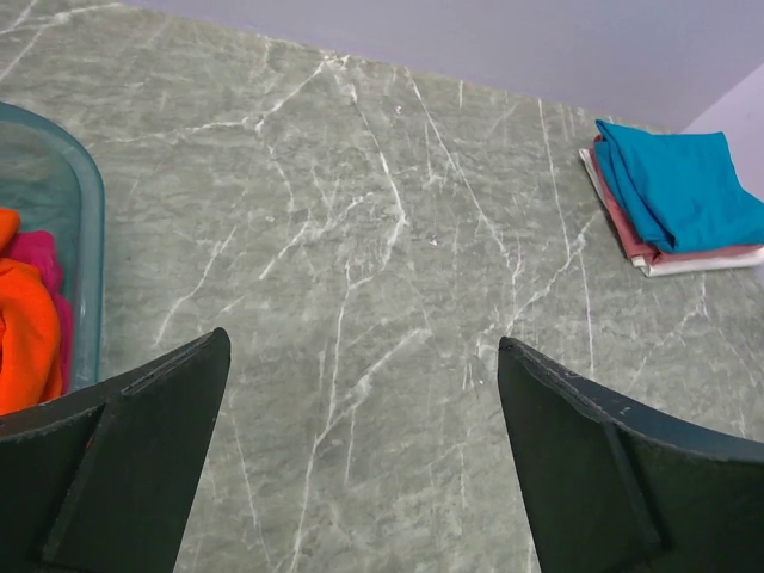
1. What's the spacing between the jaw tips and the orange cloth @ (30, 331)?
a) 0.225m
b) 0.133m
a)
